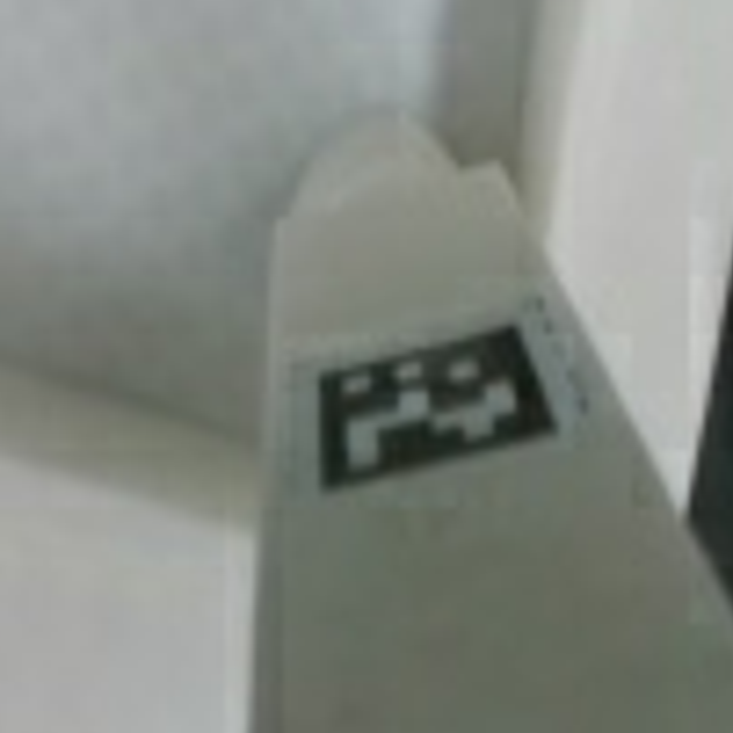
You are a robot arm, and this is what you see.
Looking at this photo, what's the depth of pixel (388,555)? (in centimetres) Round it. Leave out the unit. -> 9
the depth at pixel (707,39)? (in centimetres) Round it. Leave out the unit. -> 17
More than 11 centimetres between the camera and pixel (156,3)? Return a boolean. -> true
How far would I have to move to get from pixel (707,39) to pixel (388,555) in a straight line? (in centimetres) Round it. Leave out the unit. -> 10
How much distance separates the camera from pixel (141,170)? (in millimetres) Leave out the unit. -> 188
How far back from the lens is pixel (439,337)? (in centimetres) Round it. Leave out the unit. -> 12
